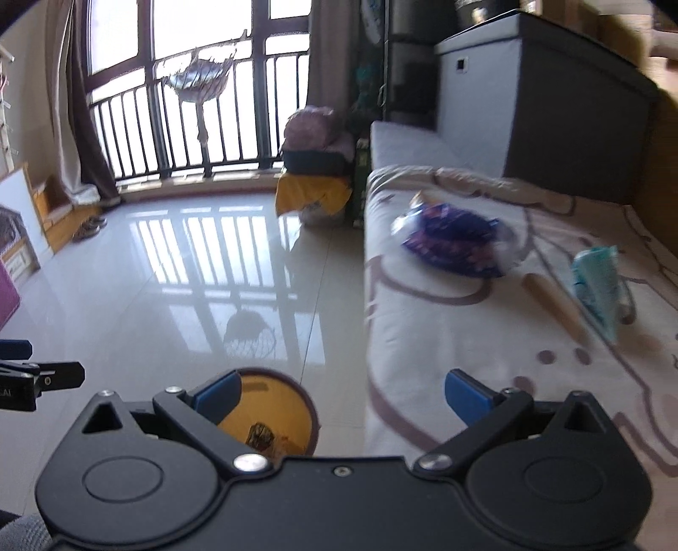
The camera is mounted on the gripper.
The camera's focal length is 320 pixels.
farther from camera: the cloth-covered counter at column 424, row 322 or pixel column 597, row 194?
A: pixel column 597, row 194 B: the cloth-covered counter at column 424, row 322
A
Which one is deeper in the image, pixel column 310, row 286 or pixel column 264, row 37?
A: pixel column 264, row 37 B: pixel column 310, row 286
A
In this image, which is closer: pixel column 257, row 412 or pixel column 587, row 316?
A: pixel column 587, row 316 B: pixel column 257, row 412
A
What distance separates pixel column 318, row 393 from the camera?
A: 3264 mm B: 6539 mm C: 1629 mm D: 813 mm
D
From where this photo was taken, how far away is pixel column 120, row 100?
A: 1536 mm B: 938 mm C: 4112 mm D: 2513 mm
A
Give an estimate of the distance between pixel column 257, row 412 and the cloth-covered counter at column 424, row 322.
A: 493 mm B: 279 mm C: 1534 mm D: 869 mm
A
